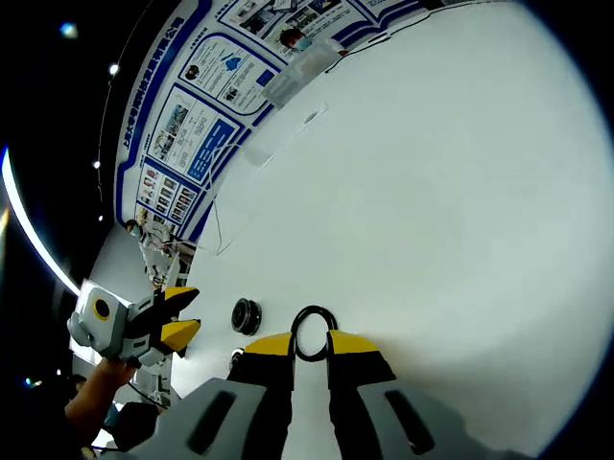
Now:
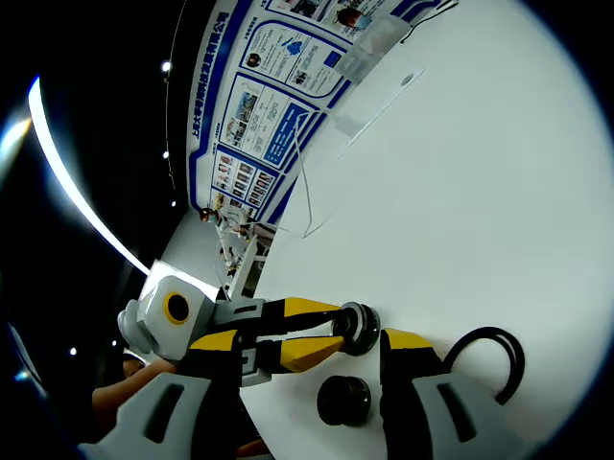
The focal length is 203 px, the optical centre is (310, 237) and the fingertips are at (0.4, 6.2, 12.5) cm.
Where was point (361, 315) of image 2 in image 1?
[247, 307]
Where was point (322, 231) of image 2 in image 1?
[233, 247]
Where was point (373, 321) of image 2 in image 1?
[255, 311]
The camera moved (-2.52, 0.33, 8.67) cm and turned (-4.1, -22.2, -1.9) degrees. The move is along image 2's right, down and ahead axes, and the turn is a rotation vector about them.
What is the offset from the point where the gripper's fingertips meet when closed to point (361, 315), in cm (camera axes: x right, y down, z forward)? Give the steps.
Match in image 1: (247, 307)
Lens distortion: too large to triangulate
Depth by eye ≈ 13.8 cm
Right of the camera ≈ 3.7 cm
Down from the camera ≈ 5.8 cm
From the fingertips = (right, down, depth) − fingertips = (3.7, 5.8, 13.8) − (0.4, 6.2, 12.5) = (3.3, -0.4, 1.3) cm
Would the fingertips close on that exact spot? maybe
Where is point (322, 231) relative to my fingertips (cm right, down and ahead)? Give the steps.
Match in image 1: (233, 247)
Lens distortion: too large to triangulate
Depth by eye ≈ 34.5 cm
Right of the camera = (x − centre x) × depth ÷ focal length = (322 − 310) × 34.5 ÷ 203 = 2.0 cm
Down from the camera = (y − centre y) × depth ÷ focal length = (231 − 237) × 34.5 ÷ 203 = -1.0 cm
From the fingertips = (right, down, depth) − fingertips = (2.0, -1.0, 34.5) − (0.4, 6.2, 12.5) = (1.6, -7.2, 22.0) cm
Would the fingertips close on that exact spot? no
